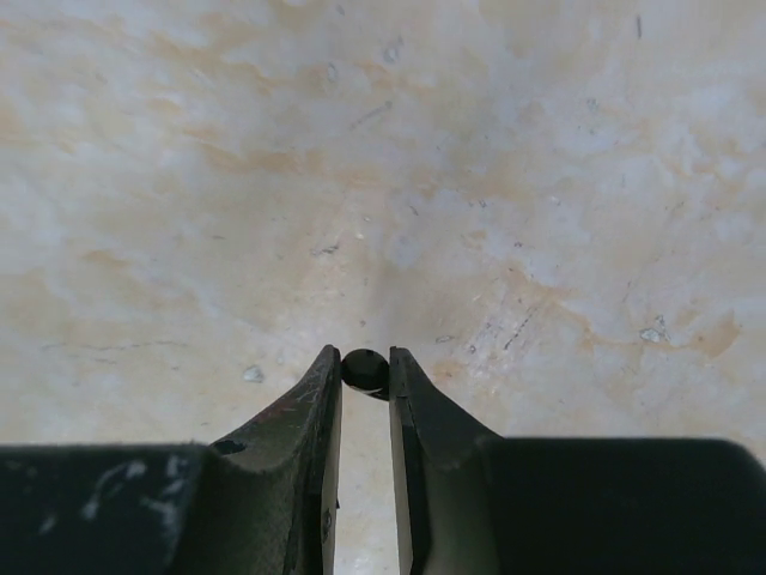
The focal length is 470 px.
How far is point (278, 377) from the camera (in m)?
0.207
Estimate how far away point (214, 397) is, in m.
0.210
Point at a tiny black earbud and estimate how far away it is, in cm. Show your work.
Location: (364, 368)
Edge pixels: (365, 349), (365, 392)
Apparent span = 392 - 349 = 43 px
Real span ≈ 1.3 cm
Depth = focal length × real span / apparent span = 470 × 1.3 / 43 = 14.2 cm
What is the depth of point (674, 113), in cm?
17.7
